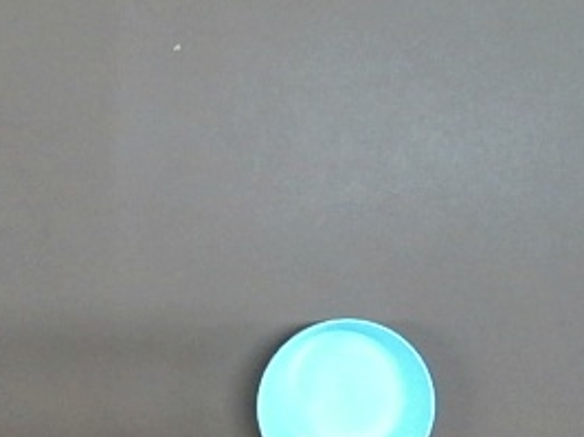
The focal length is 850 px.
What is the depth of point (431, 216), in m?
0.60
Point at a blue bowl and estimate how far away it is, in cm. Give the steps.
Position in the image: (345, 400)
Endpoints: (257, 406), (433, 406)
Size in pixels = 433 - 257 = 176 px
Physical size: about 12.2 cm
Depth = focal length * physical size / size in pixels = 850 * 12.2 / 176 = 58.9 cm
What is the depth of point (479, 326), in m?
0.61
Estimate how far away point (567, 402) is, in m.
0.62
